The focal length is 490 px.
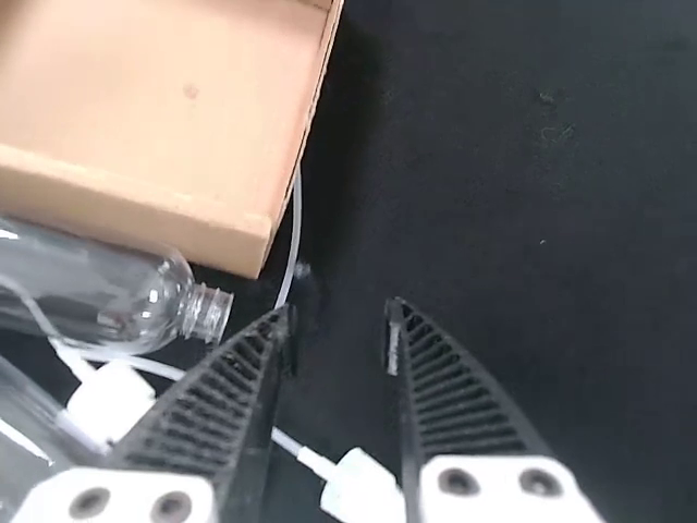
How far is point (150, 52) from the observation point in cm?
21.6

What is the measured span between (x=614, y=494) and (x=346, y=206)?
0.523 feet

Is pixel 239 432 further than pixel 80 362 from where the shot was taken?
No

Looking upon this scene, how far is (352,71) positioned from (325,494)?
0.18 meters

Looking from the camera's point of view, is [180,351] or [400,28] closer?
[180,351]

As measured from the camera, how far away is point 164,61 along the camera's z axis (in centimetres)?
21.6

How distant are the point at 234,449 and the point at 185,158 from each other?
5.73 inches

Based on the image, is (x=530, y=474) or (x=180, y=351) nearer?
(x=530, y=474)

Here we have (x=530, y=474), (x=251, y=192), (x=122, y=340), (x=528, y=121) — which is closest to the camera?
(x=530, y=474)

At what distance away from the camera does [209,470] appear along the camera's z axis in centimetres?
8.3

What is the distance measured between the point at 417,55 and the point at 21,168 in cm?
18.4

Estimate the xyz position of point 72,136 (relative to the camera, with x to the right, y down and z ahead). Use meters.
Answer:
(-0.108, -0.047, 0.198)

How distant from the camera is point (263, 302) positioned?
0.634ft

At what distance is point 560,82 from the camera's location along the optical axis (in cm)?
26.1

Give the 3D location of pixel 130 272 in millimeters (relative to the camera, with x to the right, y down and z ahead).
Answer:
(-68, 5, 159)

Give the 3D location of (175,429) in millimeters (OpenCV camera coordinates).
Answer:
(-31, 32, 91)

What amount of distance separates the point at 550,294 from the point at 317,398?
0.11 m

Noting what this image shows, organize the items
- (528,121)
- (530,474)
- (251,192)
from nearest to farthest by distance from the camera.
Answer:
(530,474) → (251,192) → (528,121)

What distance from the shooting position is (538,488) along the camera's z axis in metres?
0.08

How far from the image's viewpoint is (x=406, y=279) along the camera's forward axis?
8.22 inches

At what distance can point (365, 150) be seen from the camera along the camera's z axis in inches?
8.83

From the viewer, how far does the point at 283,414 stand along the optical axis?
18.2 centimetres
